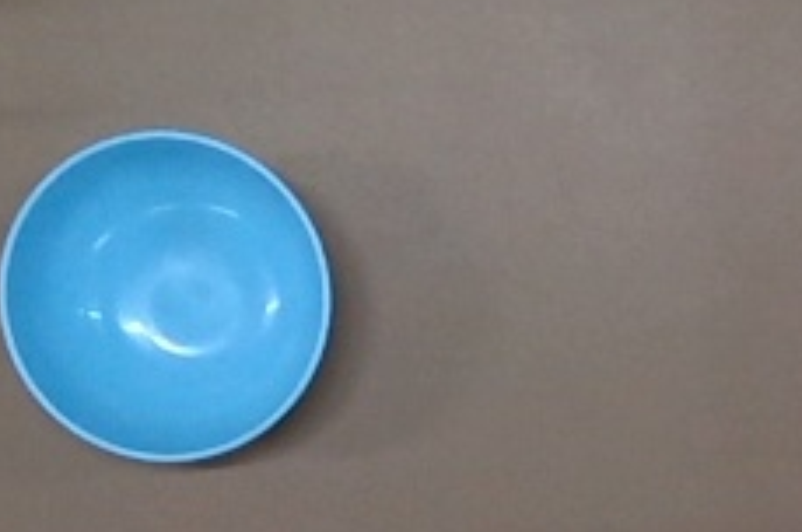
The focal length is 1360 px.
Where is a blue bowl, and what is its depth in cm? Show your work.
Position in the image: (162, 257)
Opposite edges: (1, 295), (330, 295)
Size in the image = 330 - 1 = 329 px
Actual size ~ 13.5 cm
Distance = focal length * actual size / size in the image = 1360 * 13.5 / 329 = 55.8 cm
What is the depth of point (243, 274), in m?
0.590
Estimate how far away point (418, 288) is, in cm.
60.5
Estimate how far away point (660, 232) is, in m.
0.607
